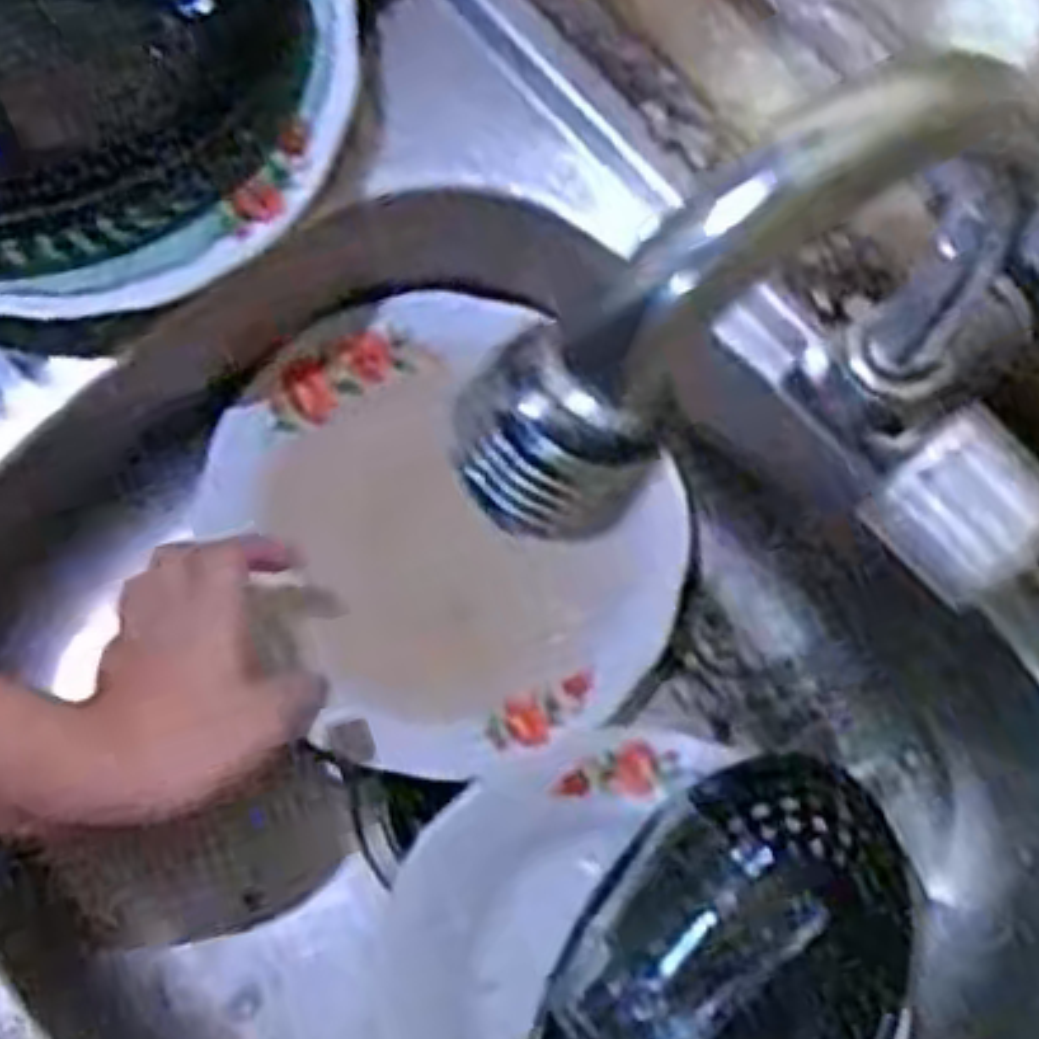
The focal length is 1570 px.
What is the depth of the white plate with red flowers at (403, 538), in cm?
69.8
